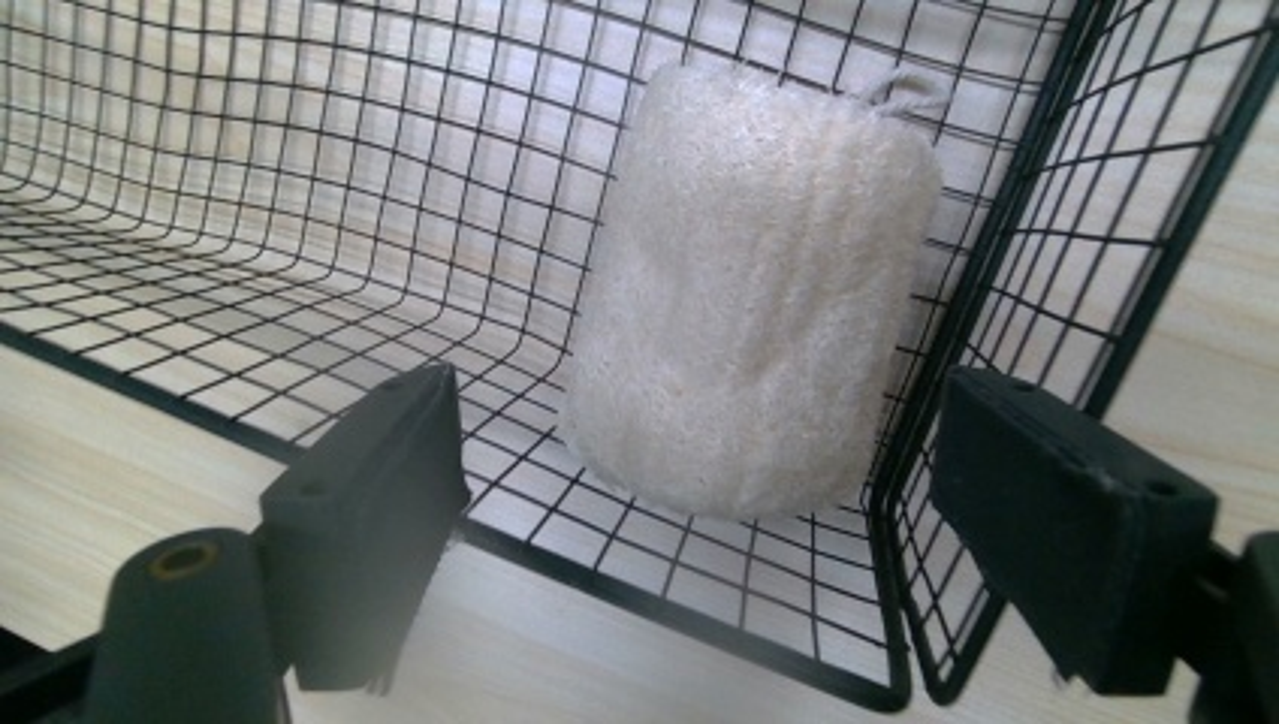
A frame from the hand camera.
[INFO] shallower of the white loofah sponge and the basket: white loofah sponge
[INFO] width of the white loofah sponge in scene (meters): 0.058
